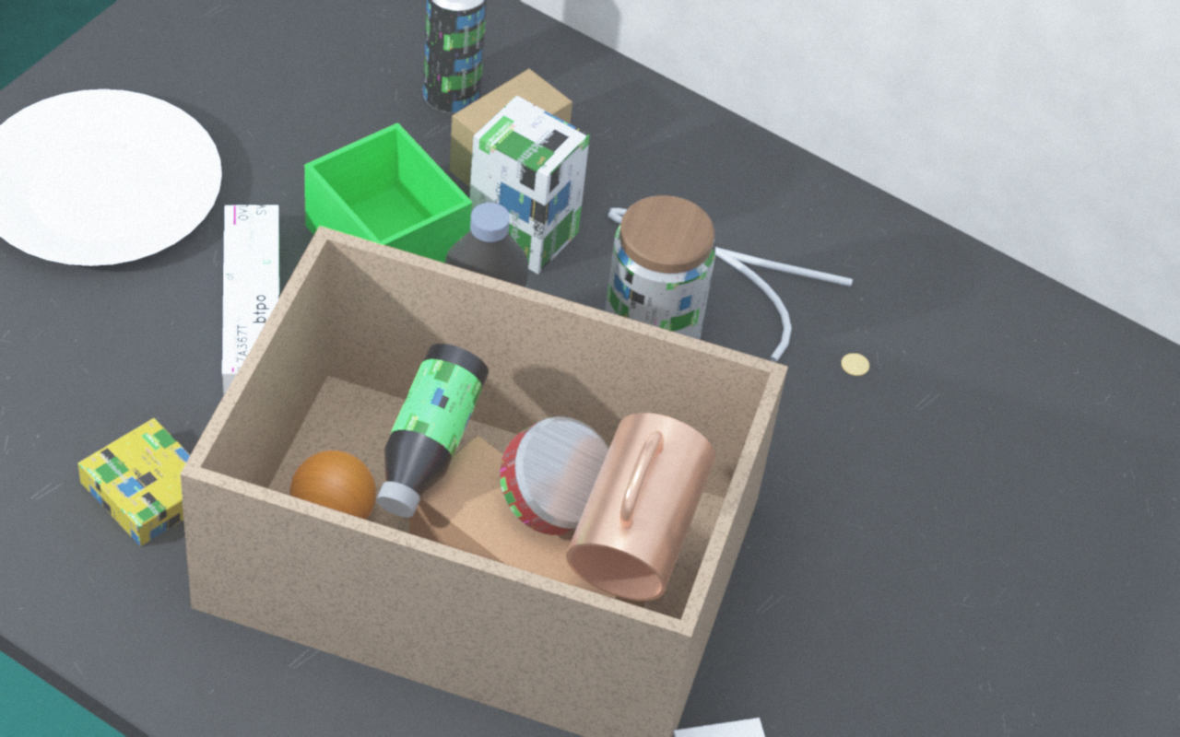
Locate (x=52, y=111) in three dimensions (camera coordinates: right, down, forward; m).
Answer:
(-0.480, -0.229, 2.093)

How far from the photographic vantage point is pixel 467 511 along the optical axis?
177.2 cm

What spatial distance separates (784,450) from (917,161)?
1.067 ft

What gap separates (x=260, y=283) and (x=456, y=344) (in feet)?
0.656

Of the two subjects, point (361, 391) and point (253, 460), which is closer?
point (253, 460)

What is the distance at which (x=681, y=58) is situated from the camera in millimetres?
2188

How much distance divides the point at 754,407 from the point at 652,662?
250mm

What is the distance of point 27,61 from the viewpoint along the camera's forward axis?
3328 millimetres

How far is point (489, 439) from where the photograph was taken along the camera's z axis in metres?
1.918

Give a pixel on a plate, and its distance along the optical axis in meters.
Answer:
[103, 177], 2.068 meters

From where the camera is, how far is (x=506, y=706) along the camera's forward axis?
175.4 cm

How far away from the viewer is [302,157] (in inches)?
83.02

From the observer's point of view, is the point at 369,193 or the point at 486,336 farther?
the point at 369,193

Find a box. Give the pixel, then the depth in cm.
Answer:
(532, 177), 196.1 cm

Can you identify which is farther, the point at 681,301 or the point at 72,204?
the point at 72,204

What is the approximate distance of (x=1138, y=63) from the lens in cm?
188.5

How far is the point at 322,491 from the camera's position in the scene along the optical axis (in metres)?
1.797

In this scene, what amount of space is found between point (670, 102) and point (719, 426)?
46.5 centimetres

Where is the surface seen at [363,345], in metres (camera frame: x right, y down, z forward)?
(-0.183, -0.018, 1.902)
